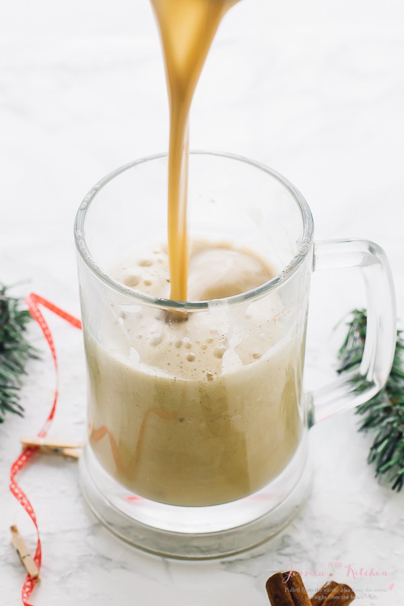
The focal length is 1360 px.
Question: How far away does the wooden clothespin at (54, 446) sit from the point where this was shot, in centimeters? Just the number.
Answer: 55.4

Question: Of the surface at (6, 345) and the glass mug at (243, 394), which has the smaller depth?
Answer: glass mug at (243, 394)

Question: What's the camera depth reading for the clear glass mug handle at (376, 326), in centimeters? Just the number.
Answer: 51.6

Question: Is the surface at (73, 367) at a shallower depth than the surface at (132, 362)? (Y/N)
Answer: N.

